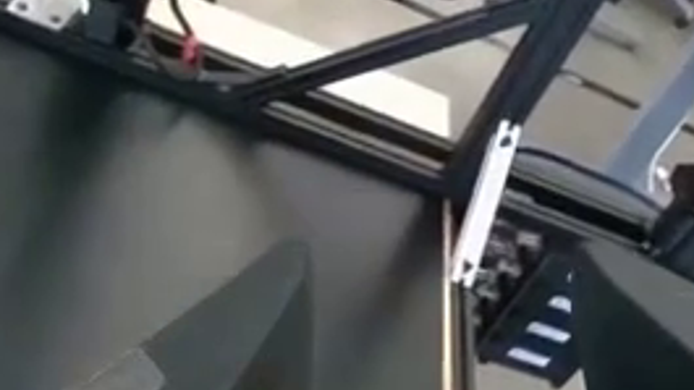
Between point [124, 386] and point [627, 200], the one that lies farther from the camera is point [627, 200].
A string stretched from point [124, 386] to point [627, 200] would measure 93 centimeters.
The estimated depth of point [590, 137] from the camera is 310 centimeters.
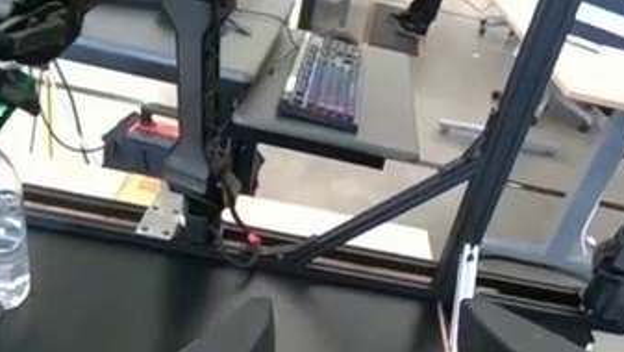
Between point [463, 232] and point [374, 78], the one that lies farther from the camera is point [374, 78].
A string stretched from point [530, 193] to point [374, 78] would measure 223 centimeters.
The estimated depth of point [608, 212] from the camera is 330 centimeters.
